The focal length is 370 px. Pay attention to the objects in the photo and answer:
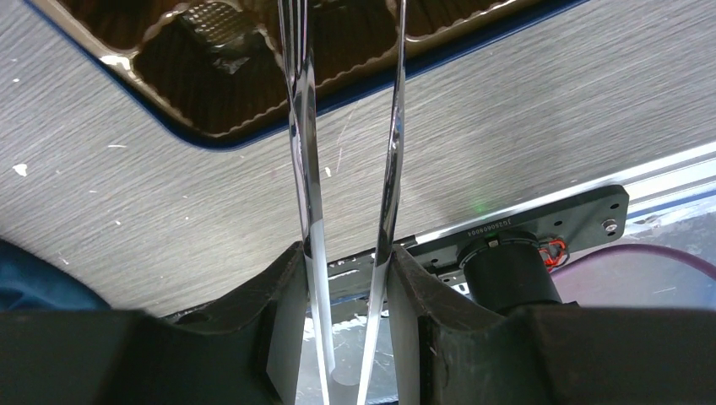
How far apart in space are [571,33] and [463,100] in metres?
0.06

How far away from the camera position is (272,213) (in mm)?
267

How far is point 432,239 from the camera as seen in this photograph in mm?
306

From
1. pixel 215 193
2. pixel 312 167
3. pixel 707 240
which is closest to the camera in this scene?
pixel 312 167

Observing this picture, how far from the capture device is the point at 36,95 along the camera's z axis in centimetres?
18.3

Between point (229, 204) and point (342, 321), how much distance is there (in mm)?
216

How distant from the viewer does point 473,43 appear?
4.69 inches

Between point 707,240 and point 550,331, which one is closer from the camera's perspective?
point 550,331

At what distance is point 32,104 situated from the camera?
18.7cm

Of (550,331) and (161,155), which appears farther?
(161,155)

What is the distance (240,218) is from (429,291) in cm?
20.2

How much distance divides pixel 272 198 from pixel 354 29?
0.468 ft

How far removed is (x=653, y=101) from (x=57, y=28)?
0.28 meters

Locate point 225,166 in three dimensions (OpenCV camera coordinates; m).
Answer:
(-0.080, -0.025, 0.228)

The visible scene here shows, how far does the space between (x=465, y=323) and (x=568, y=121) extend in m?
0.20

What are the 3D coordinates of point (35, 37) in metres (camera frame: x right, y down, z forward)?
(-0.142, -0.076, 0.162)

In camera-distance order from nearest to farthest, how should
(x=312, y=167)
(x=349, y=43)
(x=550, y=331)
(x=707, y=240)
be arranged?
(x=550, y=331), (x=312, y=167), (x=349, y=43), (x=707, y=240)

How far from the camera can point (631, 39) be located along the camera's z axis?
7.15 inches

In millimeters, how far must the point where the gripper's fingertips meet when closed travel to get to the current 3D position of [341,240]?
148

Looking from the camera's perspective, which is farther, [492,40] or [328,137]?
[328,137]

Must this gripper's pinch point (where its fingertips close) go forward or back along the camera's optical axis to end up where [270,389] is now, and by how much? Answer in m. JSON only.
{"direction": "back", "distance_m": 0.070}

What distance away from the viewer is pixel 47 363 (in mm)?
31

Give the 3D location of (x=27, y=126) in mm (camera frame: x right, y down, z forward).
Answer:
(-177, -44, 196)

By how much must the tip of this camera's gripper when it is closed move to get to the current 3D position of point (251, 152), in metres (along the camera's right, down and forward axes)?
(-0.059, -0.051, 0.071)

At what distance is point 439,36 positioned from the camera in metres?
0.12

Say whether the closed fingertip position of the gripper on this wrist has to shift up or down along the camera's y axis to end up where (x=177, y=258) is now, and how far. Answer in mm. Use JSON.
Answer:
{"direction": "down", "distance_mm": 25}

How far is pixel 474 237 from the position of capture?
0.29 meters
